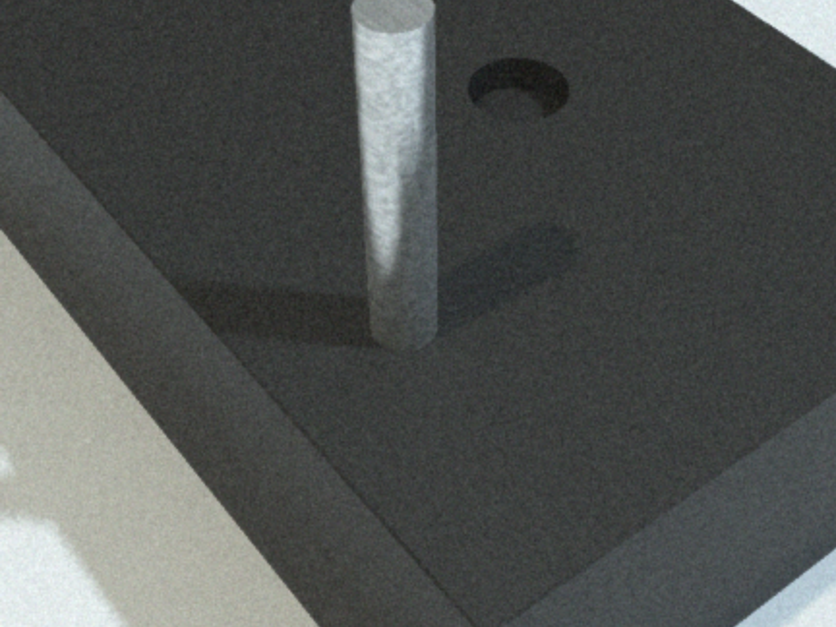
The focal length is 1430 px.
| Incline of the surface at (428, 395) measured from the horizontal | 0 deg |
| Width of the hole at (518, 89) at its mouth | 0.7 inches |
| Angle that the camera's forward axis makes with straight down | 43 deg |
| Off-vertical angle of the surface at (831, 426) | 0 deg |
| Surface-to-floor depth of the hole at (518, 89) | 0.3 inches |
